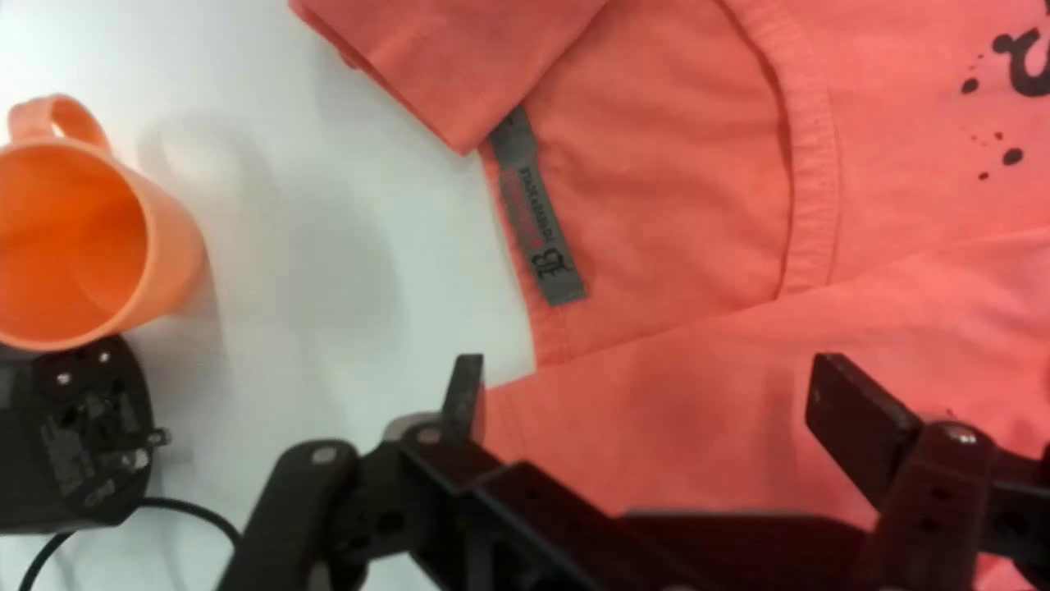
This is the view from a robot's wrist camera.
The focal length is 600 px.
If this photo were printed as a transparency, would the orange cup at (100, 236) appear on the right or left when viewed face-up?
Left.
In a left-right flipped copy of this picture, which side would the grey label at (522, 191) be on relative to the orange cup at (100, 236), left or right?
Left.
